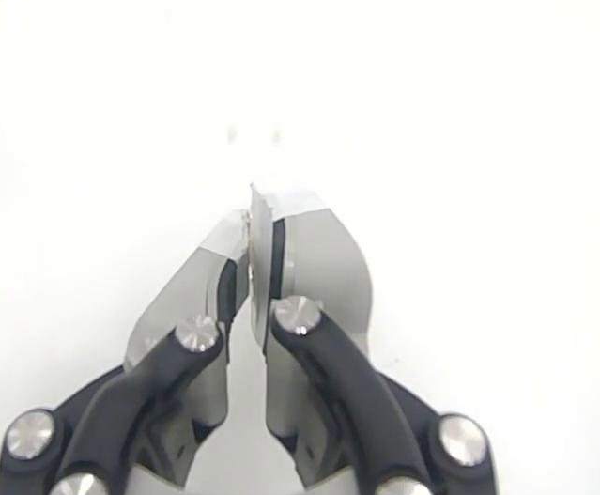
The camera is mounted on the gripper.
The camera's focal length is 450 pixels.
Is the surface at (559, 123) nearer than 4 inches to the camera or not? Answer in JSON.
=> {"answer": false}
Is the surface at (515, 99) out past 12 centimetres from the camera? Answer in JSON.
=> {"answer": true}
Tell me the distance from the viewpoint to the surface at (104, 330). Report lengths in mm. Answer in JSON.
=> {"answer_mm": 149}
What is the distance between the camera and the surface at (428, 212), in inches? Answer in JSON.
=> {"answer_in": 7.1}
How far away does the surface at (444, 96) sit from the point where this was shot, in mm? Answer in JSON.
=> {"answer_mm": 196}
